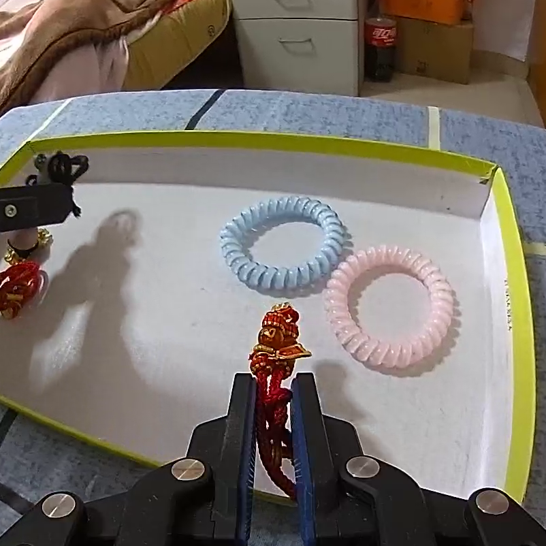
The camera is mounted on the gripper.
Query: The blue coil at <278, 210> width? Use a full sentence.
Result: Side to side, the width of the blue coil at <278, 210> is about 0.053m.
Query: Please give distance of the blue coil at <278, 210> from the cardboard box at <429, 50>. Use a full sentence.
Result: Between the blue coil at <278, 210> and the cardboard box at <429, 50>, the distance is 1.365m.
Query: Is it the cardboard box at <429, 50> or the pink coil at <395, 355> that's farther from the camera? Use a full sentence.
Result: Between the cardboard box at <429, 50> and the pink coil at <395, 355>, the greater distance from the camera belongs to the cardboard box.
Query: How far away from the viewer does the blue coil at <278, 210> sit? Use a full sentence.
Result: The z-distance from the camera to the blue coil at <278, 210> is 0.193m.
